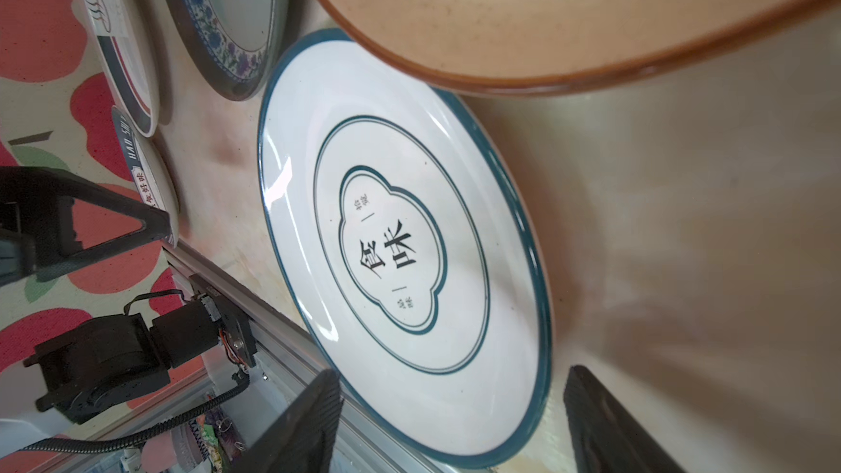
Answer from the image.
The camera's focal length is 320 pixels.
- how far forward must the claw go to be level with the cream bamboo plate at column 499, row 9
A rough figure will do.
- 0.03 meters.
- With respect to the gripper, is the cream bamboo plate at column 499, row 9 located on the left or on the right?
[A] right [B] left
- [A]
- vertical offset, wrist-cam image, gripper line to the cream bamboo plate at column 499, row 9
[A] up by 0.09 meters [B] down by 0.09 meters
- [A]
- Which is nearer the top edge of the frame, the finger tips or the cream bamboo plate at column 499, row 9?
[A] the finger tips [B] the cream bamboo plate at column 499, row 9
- [B]
